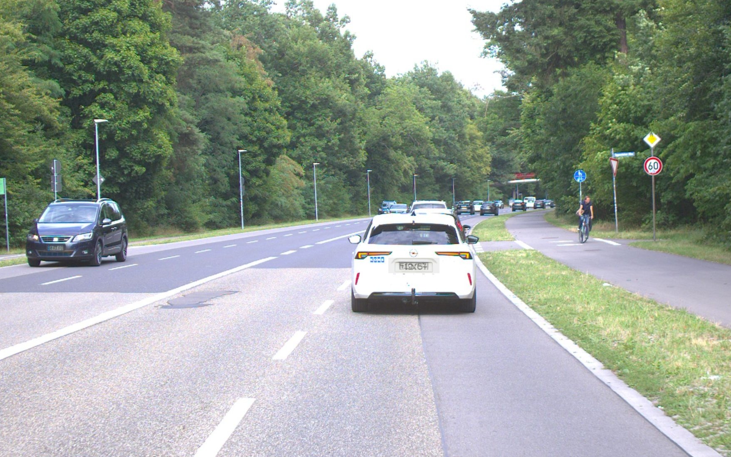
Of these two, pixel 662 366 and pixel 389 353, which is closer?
pixel 662 366

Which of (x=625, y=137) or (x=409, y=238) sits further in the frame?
(x=625, y=137)

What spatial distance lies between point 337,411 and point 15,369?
401cm

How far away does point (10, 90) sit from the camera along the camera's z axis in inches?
2212

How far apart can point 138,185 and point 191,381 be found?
197 feet

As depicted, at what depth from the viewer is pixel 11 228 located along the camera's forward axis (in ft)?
185

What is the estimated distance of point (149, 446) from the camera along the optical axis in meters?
8.82

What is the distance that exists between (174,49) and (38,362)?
57.4m

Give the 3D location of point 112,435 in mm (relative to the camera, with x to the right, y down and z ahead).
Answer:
(-1668, 1352, 9371)

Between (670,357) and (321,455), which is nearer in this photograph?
(321,455)

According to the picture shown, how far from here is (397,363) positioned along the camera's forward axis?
13751 mm

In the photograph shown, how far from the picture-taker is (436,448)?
8.96 m

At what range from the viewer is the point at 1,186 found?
2232 inches

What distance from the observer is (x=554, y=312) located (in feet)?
66.5

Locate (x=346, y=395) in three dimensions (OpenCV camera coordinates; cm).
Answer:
(-16, 133, 1141)

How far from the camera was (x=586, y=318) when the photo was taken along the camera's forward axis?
1902cm

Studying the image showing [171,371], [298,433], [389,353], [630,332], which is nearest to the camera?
[298,433]

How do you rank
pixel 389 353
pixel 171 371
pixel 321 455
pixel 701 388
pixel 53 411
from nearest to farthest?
1. pixel 321 455
2. pixel 53 411
3. pixel 701 388
4. pixel 171 371
5. pixel 389 353

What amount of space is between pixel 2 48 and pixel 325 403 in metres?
47.5

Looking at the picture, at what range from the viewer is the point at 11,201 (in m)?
56.9

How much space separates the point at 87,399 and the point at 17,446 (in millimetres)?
2150

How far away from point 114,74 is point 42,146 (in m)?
8.88

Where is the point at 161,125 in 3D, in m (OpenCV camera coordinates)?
(-10.28, -5.16, 71.73)
